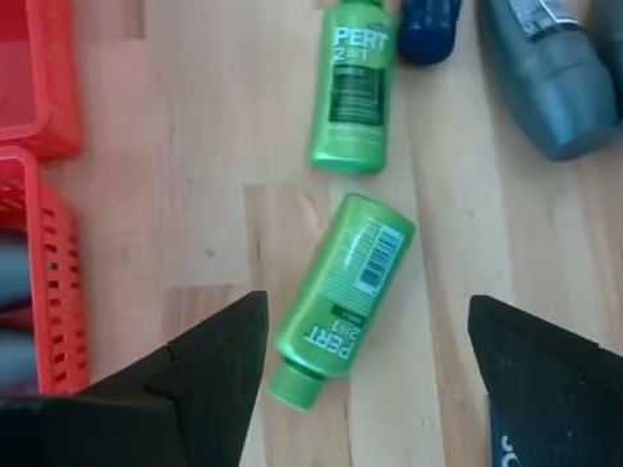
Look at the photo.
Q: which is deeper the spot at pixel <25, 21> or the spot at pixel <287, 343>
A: spot at pixel <25, 21>
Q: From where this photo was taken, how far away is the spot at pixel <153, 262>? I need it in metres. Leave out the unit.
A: 0.223
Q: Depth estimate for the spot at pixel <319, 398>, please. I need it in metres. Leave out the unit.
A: 0.218
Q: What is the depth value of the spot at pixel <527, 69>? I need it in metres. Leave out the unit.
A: 0.210
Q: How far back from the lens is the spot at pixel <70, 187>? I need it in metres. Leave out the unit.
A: 0.225
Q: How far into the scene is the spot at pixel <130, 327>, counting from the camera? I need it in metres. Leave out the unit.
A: 0.218
